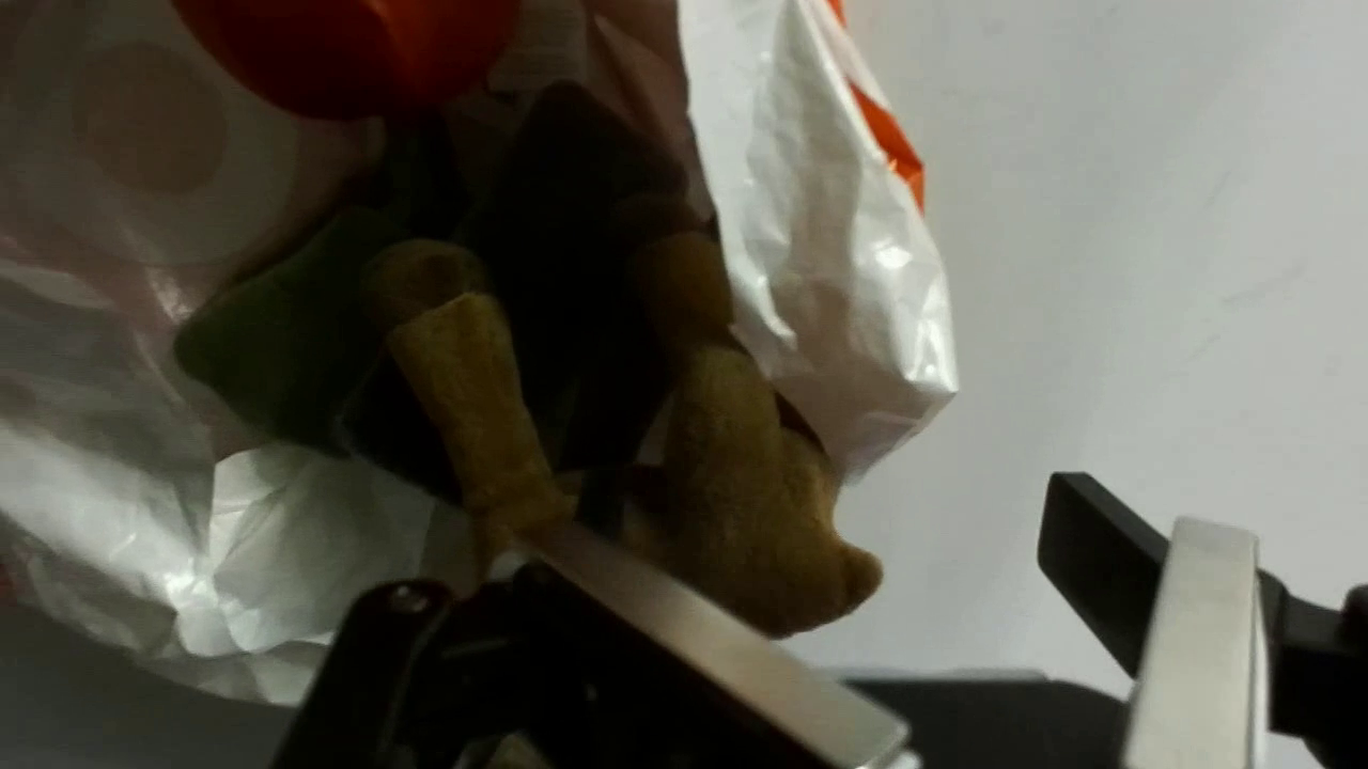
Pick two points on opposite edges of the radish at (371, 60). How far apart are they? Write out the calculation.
Real size ~ 6.8 cm
Opposite edges: (217, 60), (496, 60)
Apparent size = 496 - 217 = 279 px
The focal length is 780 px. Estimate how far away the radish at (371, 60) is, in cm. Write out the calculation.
Distance = focal length * real size / apparent size = 780 * 6.8 / 279 = 19.0 cm
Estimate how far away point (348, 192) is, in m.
0.260
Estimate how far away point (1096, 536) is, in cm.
14.2
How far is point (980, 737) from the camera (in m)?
0.083
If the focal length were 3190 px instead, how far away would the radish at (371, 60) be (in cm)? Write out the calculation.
Distance = focal length * real size / apparent size = 3190 * 6.8 / 279 = 77.7 cm
